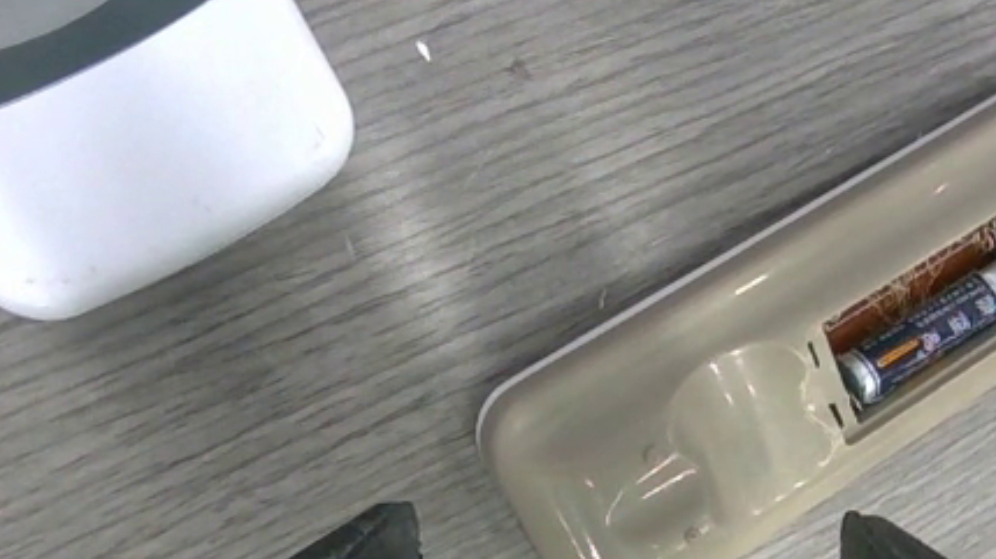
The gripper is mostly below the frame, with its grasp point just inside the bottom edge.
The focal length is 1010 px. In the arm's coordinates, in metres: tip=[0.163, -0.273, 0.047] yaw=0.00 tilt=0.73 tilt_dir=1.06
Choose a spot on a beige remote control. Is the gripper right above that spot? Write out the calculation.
Beige remote control: at (683, 446)
Spot straight below the gripper: (586, 505)
Gap right in the picture ≈ 0.017 m
Gap up in the picture ≈ 0.009 m
Picture right, in the arm's axes = (cos(yaw), sin(yaw)) = (cos(0.00), sin(0.00)) = (1.000, 0.000)
Picture up, in the arm's axes = (-sin(yaw), cos(yaw)) = (0.000, 1.000)
Move = gap right × picture right + gap up × picture up = 0.017 × (1.000, 0.000) + 0.009 × (0.000, 1.000) = (0.017, 0.009) m
Goal = tip + move = (0.163, -0.273) + (0.017, 0.009) = (0.180, -0.264) m
Distance to move = √(0.017² + 0.009²) = 0.019 m
Lined up (within 0.02 m)? 0.019 < 0.02, so yes
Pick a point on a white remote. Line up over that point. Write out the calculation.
White remote: at (10, 63)
Spot straight below the gripper: (586, 505)
Gap right in the picture ≈ -0.072 m
Gap up in the picture ≈ 0.066 m
Picture right, in the arm's axes = (cos(yaw), sin(yaw)) = (cos(0.00), sin(0.00)) = (1.000, 0.000)
Picture up, in the arm's axes = (-sin(yaw), cos(yaw)) = (0.000, 1.000)
Move = gap right × picture right + gap up × picture up = -0.072 × (1.000, 0.000) + 0.066 × (0.000, 1.000) = (-0.072, 0.066) m
Goal = tip + move = (0.163, -0.273) + (-0.072, 0.066) = (0.091, -0.207) m
Distance to move = √((-0.072)² + 0.066²) = 0.098 m
Already lined up (within 0.02 m)? 0.098 ≥ 0.02, so no
